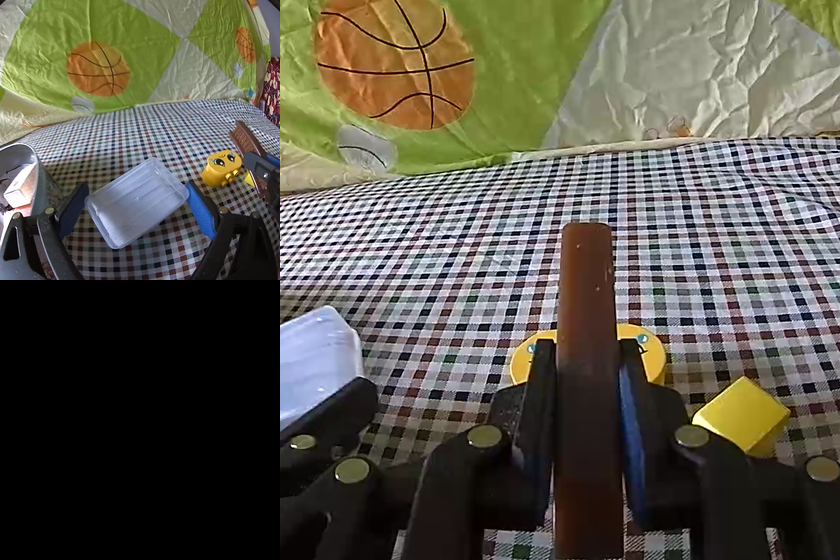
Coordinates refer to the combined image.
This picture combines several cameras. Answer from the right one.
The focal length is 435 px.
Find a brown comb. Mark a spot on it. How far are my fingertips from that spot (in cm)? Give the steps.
Where the fingertips would meet: pixel (585, 359), depth ≈ 12.9 cm
Brown comb: pixel (588, 319), depth ≈ 11.5 cm
Forward = object depth − fingertip depth = 11.5 − 12.9 = -1.4 cm
Right of the fingertips ≈ 0.1 cm
Down from the fingertips ≈ -1.5 cm
Total distance = √(forward² + right² + down²) = √((-1.4)² + 0.1² + (-1.5)²) = 2.1 cm
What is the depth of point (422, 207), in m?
0.365
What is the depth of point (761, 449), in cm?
13.3
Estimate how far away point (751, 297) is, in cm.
23.1
